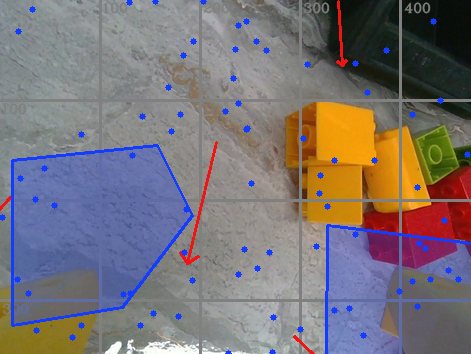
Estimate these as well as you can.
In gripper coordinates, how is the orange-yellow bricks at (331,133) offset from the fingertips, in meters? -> right 0.045 m, up 0.028 m and forward 0.075 m
